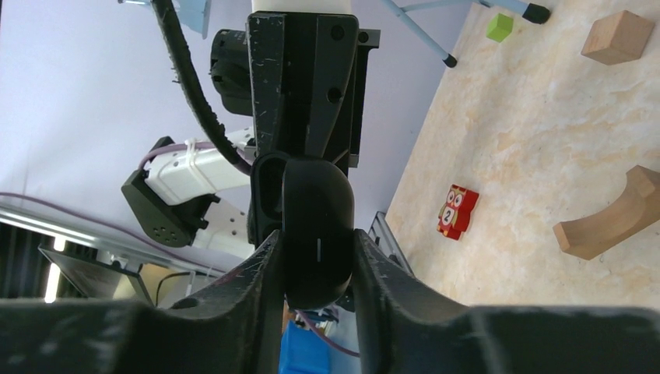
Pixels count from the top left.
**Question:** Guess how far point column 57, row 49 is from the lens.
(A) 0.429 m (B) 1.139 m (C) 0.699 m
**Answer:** C

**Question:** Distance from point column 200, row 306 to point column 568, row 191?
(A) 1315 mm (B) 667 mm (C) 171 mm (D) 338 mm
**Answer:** D

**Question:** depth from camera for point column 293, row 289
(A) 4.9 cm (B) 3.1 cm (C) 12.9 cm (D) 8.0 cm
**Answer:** C

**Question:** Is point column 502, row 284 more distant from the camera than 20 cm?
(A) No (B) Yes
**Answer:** B

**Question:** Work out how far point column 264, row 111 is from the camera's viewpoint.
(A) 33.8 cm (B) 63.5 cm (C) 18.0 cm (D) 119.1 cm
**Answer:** C

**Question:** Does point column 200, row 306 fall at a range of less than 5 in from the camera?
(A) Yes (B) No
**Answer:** A

